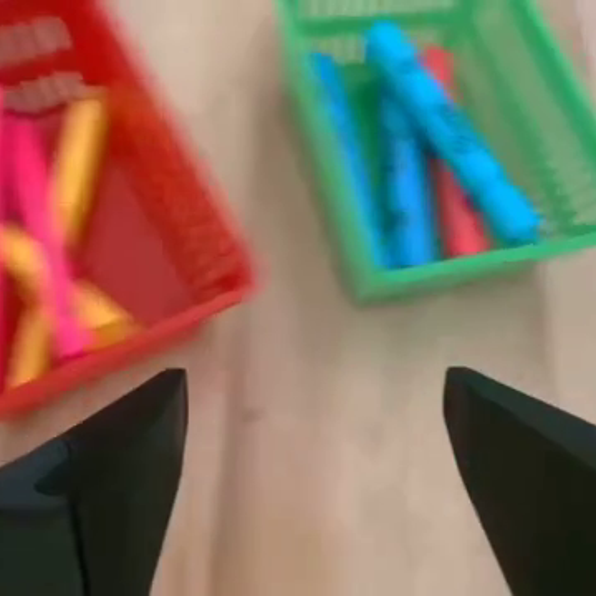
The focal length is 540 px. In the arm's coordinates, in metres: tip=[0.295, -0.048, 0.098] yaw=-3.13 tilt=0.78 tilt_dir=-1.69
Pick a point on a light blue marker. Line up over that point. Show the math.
Light blue marker: pixel (413, 222)
Where the gripper would land: (266, 466)
Error right in the picture ≈ 0.058 m
Error up in the picture ≈ 0.096 m
Picture right, in the arm's axes = (cos(yaw), sin(yaw)) = (cos(-3.13), sin(-3.13)) = (-1.000, -0.012)
Picture up, in the arm's axes = (-sin(yaw), cos(yaw)) = (0.012, -1.000)
Move = error right · picture right + error up · picture up = 0.058 · (-1.000, -0.012) + 0.096 · (0.012, -1.000) = (-0.057, -0.097) m
Target = tip + move = (0.295, -0.048) + (-0.057, -0.097) = (0.238, -0.145) m
Distance to move = √((-0.057)² + (-0.097)²) = 0.113 m
Lined up before the move (within 0.02 m)? 0.113 ≥ 0.02, so no
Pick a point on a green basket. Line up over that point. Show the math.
Green basket: pixel (523, 98)
Where the gripper would land: (266, 466)
Error right in the picture ≈ 0.107 m
Error up in the picture ≈ 0.149 m
Picture right, in the arm's axes = (cos(yaw), sin(yaw)) = (cos(-3.13), sin(-3.13)) = (-1.000, -0.012)
Picture up, in the arm's axes = (-sin(yaw), cos(yaw)) = (0.012, -1.000)
Move = error right · picture right + error up · picture up = 0.107 · (-1.000, -0.012) + 0.149 · (0.012, -1.000) = (-0.105, -0.150) m
Target = tip + move = (0.295, -0.048) + (-0.105, -0.150) = (0.190, -0.198) m
Distance to move = √((-0.105)² + (-0.150)²) = 0.183 m
Lined up before the move (within 0.02 m)? 0.183 ≥ 0.02, so no
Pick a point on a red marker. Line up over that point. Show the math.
Red marker: pixel (464, 240)
Where the gripper would land: (266, 466)
Error right in the picture ≈ 0.080 m
Error up in the picture ≈ 0.089 m
Picture right, in the arm's axes = (cos(yaw), sin(yaw)) = (cos(-3.13), sin(-3.13)) = (-1.000, -0.012)
Picture up, in the arm's axes = (-sin(yaw), cos(yaw)) = (0.012, -1.000)
Move = error right · picture right + error up · picture up = 0.080 · (-1.000, -0.012) + 0.089 · (0.012, -1.000) = (-0.079, -0.090) m
Target = tip + move = (0.295, -0.048) + (-0.079, -0.090) = (0.216, -0.138) m
Distance to move = √((-0.079)² + (-0.090)²) = 0.120 m
Lined up before the move (within 0.02 m)? 0.120 ≥ 0.02, so no
